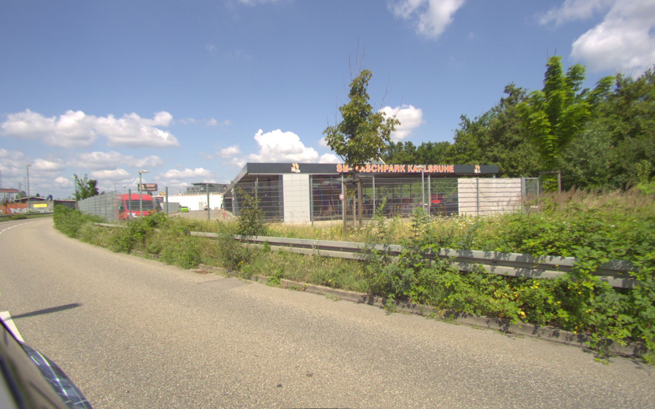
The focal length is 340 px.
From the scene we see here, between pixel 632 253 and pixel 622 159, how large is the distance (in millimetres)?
21145

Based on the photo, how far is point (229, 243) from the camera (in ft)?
26.6

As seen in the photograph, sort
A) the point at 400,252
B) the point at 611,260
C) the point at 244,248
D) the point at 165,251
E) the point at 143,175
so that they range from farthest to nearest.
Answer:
the point at 143,175, the point at 165,251, the point at 244,248, the point at 400,252, the point at 611,260

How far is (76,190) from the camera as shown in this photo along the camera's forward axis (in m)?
46.9

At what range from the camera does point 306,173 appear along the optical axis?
2208 cm

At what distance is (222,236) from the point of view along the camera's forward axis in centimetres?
811

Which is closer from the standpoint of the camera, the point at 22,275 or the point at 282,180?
the point at 22,275

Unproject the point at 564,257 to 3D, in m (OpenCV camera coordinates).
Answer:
(2.98, 0.64, 4.19)

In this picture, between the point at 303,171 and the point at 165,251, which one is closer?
the point at 165,251

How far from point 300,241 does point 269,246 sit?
1.02m

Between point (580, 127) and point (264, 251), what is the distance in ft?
33.0

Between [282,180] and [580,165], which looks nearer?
[282,180]

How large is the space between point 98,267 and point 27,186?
258ft

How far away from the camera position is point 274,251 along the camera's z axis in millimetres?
7437

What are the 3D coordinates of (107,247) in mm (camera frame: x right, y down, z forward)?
(-8638, 1733, 13707)

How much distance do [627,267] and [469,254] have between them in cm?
169

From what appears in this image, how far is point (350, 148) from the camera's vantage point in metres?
9.14

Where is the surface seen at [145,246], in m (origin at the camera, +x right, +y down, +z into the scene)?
(-5.76, 1.38, 11.10)

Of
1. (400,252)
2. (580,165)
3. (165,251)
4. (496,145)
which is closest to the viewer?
(400,252)

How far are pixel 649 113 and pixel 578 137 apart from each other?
2088 centimetres

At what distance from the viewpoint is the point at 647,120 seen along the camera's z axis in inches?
1026

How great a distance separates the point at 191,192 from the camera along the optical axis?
601 inches

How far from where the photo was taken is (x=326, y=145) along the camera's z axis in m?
9.46
